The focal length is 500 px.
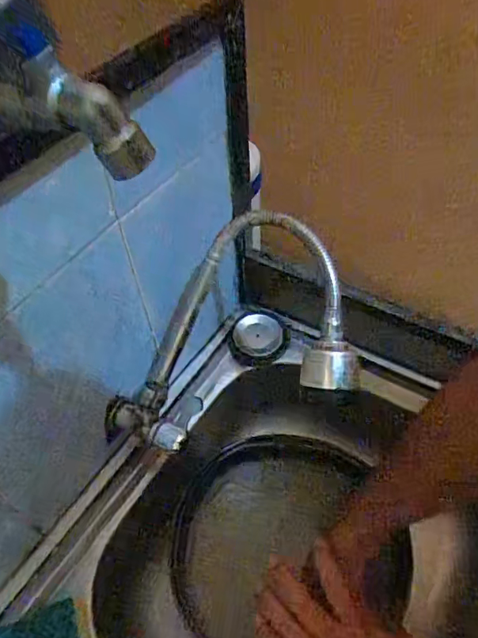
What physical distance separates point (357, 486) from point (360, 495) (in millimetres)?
10

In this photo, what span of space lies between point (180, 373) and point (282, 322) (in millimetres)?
150

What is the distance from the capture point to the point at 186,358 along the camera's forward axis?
62.4 cm

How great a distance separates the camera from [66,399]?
449 millimetres

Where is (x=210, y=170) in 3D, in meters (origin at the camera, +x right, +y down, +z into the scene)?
(-0.030, -0.156, 0.523)

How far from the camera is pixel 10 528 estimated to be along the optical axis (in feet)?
1.46

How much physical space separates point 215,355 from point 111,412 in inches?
6.83

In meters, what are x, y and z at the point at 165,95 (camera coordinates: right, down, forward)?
(-0.064, -0.195, 0.434)

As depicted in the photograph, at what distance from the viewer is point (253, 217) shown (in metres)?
0.46

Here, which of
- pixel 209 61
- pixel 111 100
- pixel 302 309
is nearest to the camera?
pixel 111 100

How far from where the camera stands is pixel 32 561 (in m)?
0.48

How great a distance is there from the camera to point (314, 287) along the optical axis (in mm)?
619

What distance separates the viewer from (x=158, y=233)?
0.55 meters

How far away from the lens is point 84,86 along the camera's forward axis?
0.14 m

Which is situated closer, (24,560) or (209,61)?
(209,61)

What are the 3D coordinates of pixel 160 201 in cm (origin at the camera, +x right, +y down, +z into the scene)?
(-8.4, -12.5, 53.1)

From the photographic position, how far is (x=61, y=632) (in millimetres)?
448

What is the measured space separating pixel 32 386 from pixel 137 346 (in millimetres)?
125

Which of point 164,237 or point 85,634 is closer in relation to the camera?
point 85,634

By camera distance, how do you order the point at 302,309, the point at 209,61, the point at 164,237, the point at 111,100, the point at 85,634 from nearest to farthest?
the point at 111,100, the point at 209,61, the point at 85,634, the point at 164,237, the point at 302,309

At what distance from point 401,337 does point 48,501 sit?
0.41 m

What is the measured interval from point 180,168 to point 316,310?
9.94 inches

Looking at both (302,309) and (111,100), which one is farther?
(302,309)
